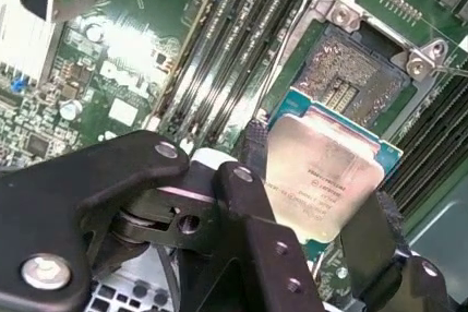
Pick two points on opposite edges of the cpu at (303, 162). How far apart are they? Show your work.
Actual span ≈ 4.2 cm
Edges: (268, 132), (358, 208)
Span in the image = sqrt((358 - 268)^2 + (208 - 132)^2) = 118 px
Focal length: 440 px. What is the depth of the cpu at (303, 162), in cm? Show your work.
Depth = focal length * actual span / span in the image = 440 * 4.2 / 118 = 15.7 cm
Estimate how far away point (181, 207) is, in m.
0.102
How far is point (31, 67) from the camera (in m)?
0.216
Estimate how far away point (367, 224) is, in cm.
14.8
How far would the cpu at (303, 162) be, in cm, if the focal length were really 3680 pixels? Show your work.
Depth = focal length * actual span / span in the image = 3680 * 4.2 / 118 = 131.0 cm
